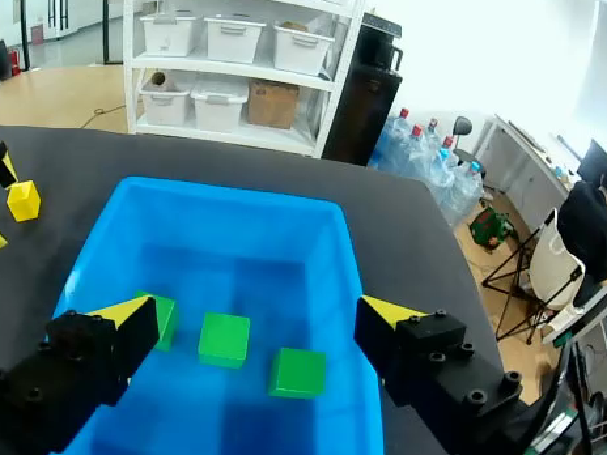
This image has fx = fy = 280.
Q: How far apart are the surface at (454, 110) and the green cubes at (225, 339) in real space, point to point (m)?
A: 2.177 m
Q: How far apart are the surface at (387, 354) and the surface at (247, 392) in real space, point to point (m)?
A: 0.116 m
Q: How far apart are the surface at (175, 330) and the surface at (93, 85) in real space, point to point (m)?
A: 2.873 m
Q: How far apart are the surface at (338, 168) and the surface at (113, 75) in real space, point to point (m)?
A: 2.973 m
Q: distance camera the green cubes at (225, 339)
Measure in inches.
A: 6.2 in
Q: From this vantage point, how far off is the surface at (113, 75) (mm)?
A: 2032 mm
